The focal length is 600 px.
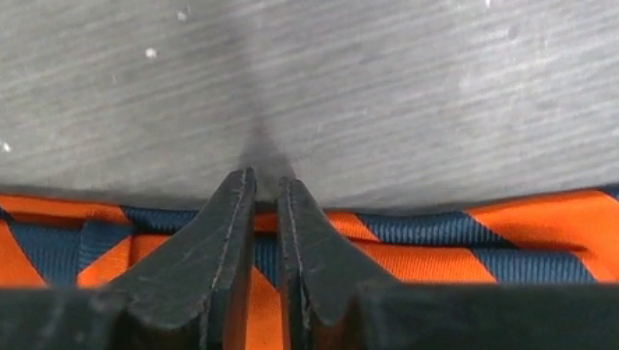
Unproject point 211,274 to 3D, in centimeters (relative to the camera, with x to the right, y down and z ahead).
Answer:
(-1.4, 1.4, 8.8)

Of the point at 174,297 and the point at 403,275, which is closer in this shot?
the point at 174,297

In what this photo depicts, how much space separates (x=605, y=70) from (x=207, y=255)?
0.105m

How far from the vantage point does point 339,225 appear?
15.5 centimetres

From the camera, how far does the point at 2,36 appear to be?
13.6 centimetres

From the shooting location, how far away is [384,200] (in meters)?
0.154

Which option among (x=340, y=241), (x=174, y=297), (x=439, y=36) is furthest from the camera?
(x=439, y=36)

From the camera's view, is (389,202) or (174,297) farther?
(389,202)

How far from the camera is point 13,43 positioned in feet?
0.450

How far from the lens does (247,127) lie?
146mm

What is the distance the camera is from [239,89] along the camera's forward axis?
14.3cm

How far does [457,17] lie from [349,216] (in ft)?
0.181

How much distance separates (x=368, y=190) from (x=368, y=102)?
0.023 m

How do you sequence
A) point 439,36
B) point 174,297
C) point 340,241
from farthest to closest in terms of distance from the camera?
point 439,36
point 340,241
point 174,297

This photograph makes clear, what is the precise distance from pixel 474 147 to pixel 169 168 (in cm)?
7.5

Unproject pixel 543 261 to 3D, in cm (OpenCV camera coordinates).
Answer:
(5.7, 2.1, 15.4)

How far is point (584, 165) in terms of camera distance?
0.498 feet

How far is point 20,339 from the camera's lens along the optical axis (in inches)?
1.28

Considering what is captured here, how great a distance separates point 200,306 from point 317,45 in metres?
0.081

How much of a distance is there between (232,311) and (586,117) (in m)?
0.099

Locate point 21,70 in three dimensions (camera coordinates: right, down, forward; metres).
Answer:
(-0.069, -0.025, 0.140)

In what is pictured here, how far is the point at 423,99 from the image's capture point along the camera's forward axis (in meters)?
0.145

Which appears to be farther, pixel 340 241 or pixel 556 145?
pixel 556 145
